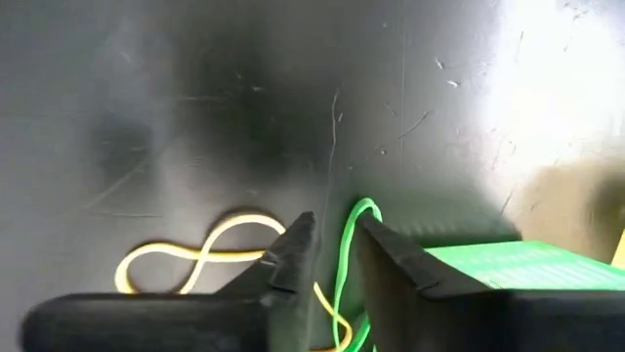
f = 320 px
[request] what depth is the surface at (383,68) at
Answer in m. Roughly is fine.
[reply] about 0.13 m
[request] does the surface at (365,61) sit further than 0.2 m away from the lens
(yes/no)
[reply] no
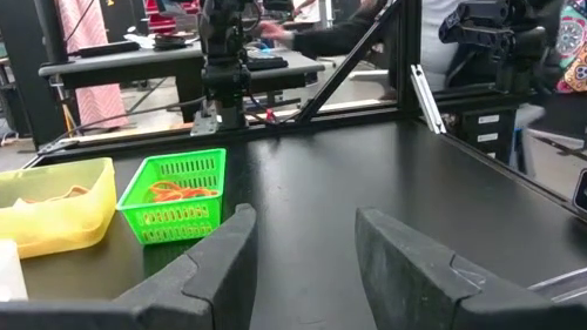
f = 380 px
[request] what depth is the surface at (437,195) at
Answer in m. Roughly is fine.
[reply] about 0.48 m
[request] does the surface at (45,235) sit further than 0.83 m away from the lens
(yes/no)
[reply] no
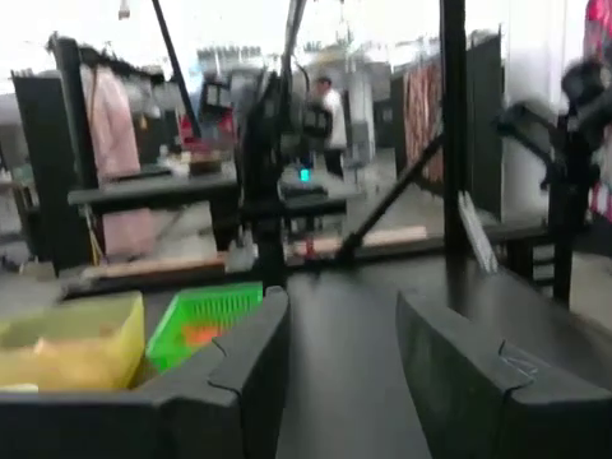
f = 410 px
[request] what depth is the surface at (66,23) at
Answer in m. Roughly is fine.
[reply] about 3.64 m
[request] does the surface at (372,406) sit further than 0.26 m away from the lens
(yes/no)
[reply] yes
